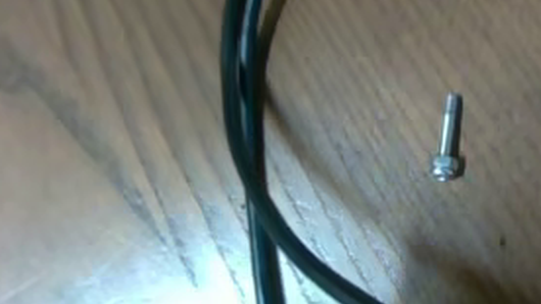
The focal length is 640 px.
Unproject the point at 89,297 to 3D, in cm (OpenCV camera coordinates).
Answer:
(-5.1, 4.2, 19.4)

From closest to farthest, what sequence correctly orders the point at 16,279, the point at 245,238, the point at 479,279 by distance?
1. the point at 479,279
2. the point at 245,238
3. the point at 16,279

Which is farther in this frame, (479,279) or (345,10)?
(345,10)

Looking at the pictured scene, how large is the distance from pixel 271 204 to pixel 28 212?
0.078m

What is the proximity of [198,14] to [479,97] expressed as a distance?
0.286ft

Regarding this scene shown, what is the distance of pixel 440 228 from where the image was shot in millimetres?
162

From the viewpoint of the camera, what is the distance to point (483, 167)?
0.527 feet

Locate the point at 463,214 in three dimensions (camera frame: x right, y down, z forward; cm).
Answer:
(5.1, 1.6, 16.1)

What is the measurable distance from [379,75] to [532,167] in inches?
1.90

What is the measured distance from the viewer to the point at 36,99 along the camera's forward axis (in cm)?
21.2

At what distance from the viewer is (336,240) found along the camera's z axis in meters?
0.171

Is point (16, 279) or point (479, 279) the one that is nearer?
point (479, 279)

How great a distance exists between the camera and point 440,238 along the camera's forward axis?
0.530 feet

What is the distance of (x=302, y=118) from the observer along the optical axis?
0.180 meters

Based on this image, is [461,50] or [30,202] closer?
[461,50]

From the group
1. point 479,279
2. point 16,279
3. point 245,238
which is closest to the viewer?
point 479,279

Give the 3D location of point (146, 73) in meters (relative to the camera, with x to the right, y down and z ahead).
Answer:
(-0.036, -0.024, 0.200)

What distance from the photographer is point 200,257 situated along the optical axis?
0.184 m

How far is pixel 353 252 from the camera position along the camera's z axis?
6.66 inches

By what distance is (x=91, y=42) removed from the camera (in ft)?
0.683

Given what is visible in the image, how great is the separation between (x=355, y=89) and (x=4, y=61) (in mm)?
116

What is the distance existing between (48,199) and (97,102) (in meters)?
0.032
